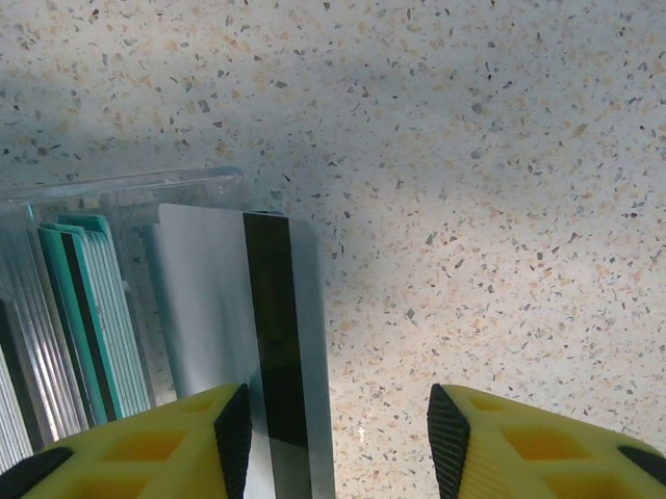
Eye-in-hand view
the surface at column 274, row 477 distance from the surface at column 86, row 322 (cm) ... 6.2
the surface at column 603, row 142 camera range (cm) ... 16.2
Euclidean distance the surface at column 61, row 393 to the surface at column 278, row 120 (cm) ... 10.9
